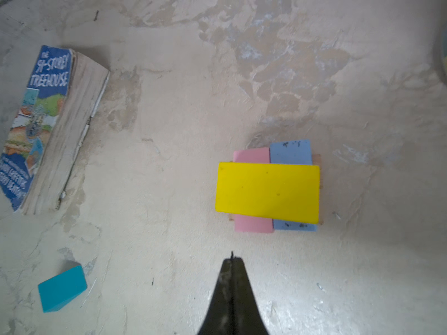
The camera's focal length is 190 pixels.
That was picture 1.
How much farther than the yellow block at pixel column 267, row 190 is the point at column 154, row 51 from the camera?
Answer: Approximately 13.0 cm.
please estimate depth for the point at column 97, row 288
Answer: Approximately 22.9 cm.
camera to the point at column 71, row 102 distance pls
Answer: Approximately 23.9 cm.
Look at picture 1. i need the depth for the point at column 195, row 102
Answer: Approximately 20.8 cm.
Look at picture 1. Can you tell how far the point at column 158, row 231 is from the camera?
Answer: Approximately 20.7 cm.
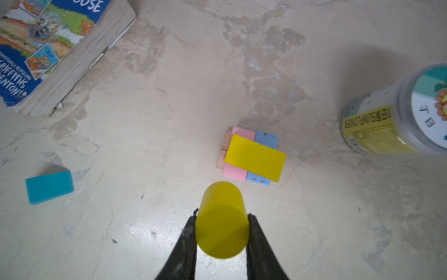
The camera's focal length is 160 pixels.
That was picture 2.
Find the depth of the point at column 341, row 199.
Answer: Approximately 22.2 cm.
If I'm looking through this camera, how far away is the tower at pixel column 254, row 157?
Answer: Approximately 16.7 cm.
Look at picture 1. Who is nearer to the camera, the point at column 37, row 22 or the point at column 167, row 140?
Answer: The point at column 167, row 140.
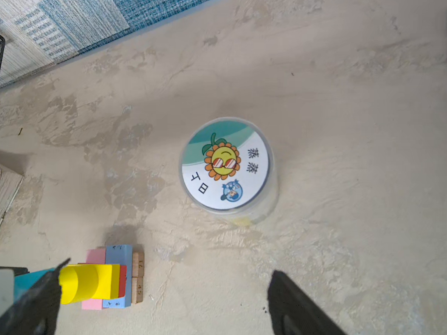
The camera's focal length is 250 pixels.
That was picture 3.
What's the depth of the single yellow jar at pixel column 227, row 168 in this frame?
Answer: Approximately 22.5 cm.
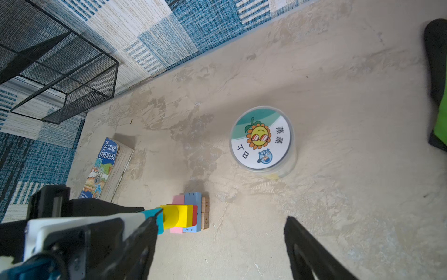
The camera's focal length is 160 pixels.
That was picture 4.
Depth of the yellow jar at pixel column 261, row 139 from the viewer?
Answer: Approximately 19.7 cm.
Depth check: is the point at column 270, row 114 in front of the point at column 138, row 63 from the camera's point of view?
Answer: Yes.
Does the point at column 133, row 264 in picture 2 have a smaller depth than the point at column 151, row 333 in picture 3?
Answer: Yes.
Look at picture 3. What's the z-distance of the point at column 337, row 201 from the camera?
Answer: Approximately 28.6 cm.
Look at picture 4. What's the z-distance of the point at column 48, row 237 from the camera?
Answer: Approximately 8.9 cm.
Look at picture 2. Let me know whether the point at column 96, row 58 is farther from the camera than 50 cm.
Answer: No.
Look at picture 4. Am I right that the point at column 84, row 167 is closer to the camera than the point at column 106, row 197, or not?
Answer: No.
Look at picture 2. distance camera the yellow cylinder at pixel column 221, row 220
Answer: Approximately 8.3 cm.
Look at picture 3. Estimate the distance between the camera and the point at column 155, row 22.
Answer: Approximately 44.6 cm.
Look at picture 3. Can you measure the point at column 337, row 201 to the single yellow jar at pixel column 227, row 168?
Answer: Approximately 12.5 cm.
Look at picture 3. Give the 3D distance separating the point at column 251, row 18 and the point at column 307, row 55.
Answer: Approximately 10.2 cm.
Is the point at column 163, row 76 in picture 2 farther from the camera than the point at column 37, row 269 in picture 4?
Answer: Yes.
